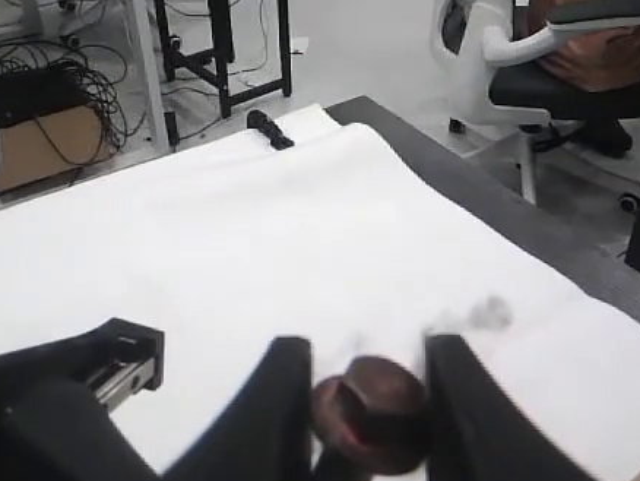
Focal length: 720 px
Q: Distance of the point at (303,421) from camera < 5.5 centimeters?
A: No.
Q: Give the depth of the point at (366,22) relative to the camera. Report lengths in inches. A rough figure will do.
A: 114 inches.
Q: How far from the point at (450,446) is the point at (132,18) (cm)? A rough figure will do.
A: 194 centimeters.
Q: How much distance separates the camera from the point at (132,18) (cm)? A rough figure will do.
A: 187 centimeters.
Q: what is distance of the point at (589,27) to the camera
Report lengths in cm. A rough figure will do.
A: 134 centimeters.
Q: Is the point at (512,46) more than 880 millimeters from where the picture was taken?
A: Yes.
